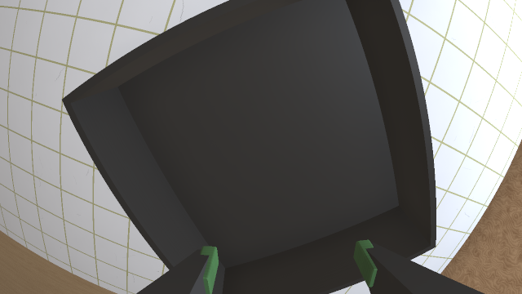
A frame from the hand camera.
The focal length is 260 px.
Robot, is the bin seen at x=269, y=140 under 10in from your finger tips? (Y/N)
Y.
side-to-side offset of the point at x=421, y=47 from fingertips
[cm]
15.8cm to the right.
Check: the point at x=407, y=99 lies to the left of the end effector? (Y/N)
N.
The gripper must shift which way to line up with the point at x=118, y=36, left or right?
Left.
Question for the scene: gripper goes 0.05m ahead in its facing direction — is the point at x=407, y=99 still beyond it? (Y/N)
Y.
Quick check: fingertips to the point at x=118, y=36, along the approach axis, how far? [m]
0.147m.
